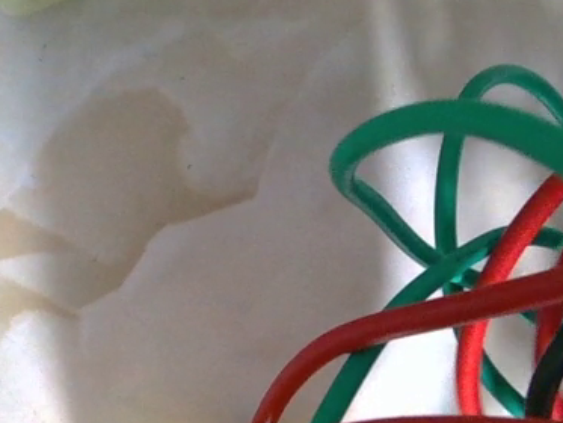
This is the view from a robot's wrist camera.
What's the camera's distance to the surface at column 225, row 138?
roughly 9.9 cm

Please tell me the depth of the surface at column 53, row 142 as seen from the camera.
roughly 9.3 cm

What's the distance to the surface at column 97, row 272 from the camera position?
roughly 9.2 cm

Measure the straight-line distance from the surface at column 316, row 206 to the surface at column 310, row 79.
roughly 2.2 cm

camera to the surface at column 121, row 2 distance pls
roughly 9.8 cm

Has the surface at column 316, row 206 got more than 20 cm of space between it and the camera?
no

